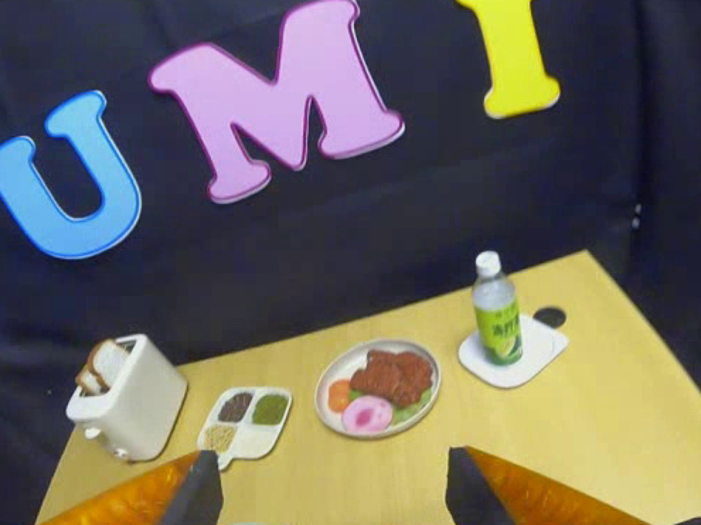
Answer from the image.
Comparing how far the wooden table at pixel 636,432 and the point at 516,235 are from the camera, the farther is the point at 516,235.
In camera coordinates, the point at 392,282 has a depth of 93.8 centimeters.
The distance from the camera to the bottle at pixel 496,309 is 58.5 centimeters.
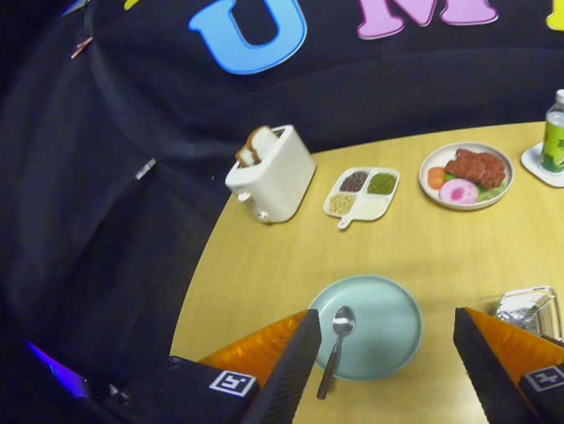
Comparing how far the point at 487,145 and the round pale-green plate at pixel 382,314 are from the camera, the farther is the point at 487,145.
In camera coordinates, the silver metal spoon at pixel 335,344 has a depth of 37.8 centimeters.
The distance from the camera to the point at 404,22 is 46.1 centimeters.
